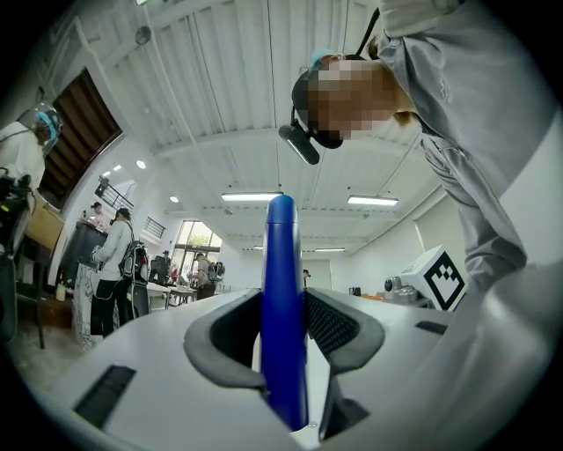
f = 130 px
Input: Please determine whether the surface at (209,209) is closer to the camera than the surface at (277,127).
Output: nope
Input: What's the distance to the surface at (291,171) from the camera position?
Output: about 2.2 m
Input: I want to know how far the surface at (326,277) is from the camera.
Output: about 5.2 m
